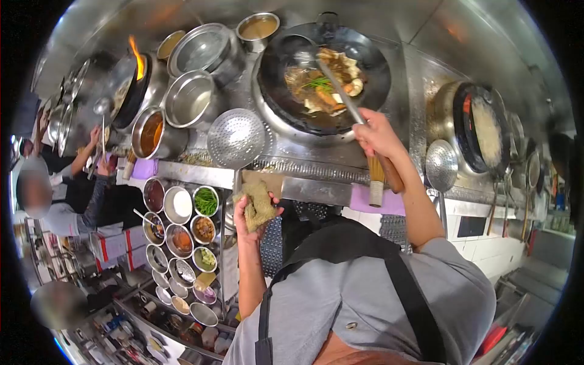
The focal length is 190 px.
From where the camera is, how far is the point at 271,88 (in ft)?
1.799

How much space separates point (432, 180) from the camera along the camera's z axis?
0.721 m

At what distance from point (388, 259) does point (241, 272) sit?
368mm

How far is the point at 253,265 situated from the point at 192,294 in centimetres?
56.8

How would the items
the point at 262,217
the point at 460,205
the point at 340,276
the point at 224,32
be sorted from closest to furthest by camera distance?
the point at 340,276 < the point at 262,217 < the point at 224,32 < the point at 460,205

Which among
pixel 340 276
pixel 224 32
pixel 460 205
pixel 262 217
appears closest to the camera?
pixel 340 276

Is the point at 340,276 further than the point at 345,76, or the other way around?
the point at 345,76

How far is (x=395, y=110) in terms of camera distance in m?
0.714

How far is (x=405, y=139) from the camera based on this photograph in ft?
2.266

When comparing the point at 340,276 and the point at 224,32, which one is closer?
the point at 340,276

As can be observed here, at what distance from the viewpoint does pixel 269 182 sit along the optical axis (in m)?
0.670

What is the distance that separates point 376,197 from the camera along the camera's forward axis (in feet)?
1.981

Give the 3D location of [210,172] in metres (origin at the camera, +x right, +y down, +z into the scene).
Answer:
(-0.340, -0.035, 0.686)

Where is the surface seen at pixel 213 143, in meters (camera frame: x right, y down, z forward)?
(-0.335, -0.155, 0.692)

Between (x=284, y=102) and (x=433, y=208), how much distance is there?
51.5 cm

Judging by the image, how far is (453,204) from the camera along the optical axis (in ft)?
2.169

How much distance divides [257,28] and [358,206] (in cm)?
97.4

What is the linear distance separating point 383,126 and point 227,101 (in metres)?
0.675

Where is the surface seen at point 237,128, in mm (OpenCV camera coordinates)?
(-240, -217, 711)

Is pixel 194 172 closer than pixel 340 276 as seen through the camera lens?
No

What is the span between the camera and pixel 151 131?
0.619 metres

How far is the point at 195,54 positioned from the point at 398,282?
38.42 inches

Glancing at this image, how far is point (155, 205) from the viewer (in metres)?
0.664
